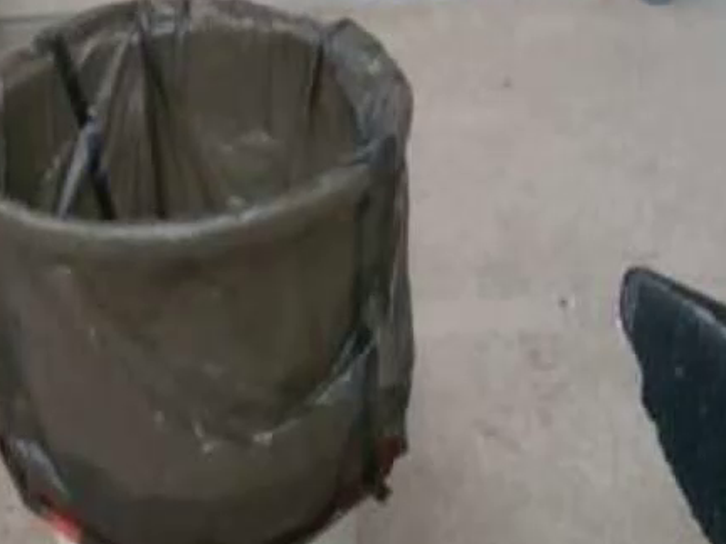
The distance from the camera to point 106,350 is 0.36 m.
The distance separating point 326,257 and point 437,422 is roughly 0.31 m.
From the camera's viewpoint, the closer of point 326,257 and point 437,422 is point 326,257.
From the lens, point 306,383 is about 0.40 m away.
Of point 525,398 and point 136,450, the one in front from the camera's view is point 136,450.
